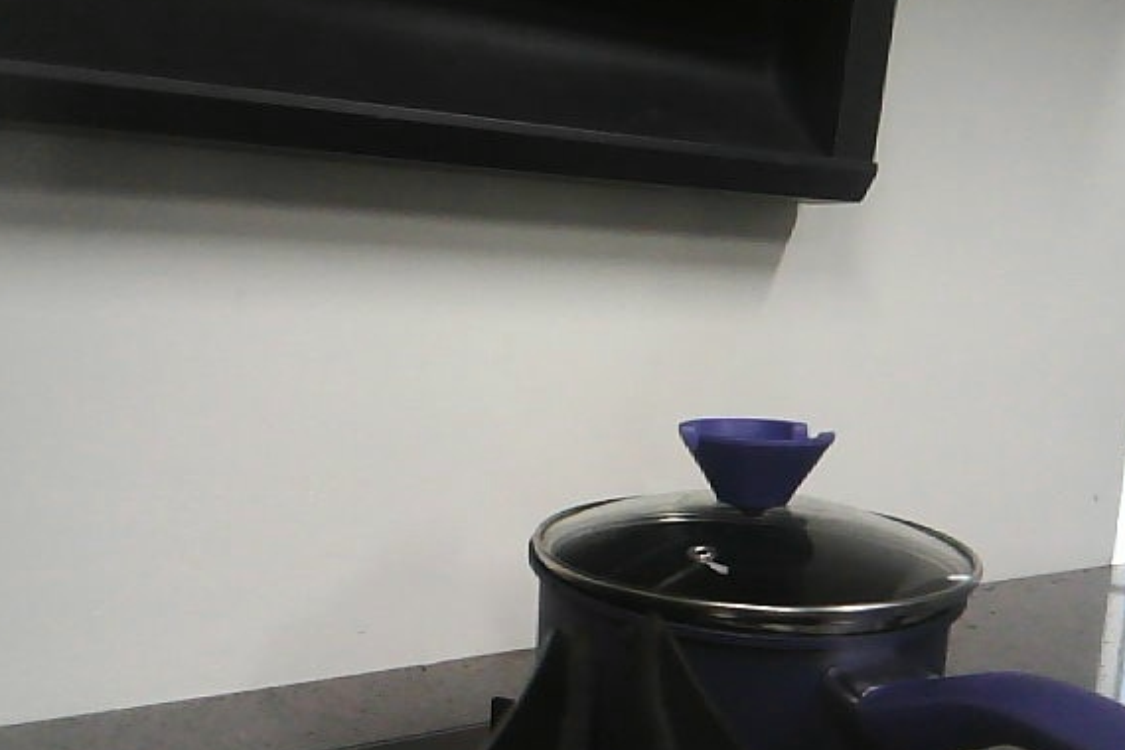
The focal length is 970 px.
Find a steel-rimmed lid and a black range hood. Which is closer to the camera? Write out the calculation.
Steel-rimmed lid: at (822, 583), depth ≈ 32.7 cm
Black range hood: at (691, 85), depth ≈ 61.0 cm
Compare the depths: 32.7 < 61.0
Closer to the camera: steel-rimmed lid
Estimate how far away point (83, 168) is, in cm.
49.3
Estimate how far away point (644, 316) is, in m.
0.660
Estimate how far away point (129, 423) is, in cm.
52.6
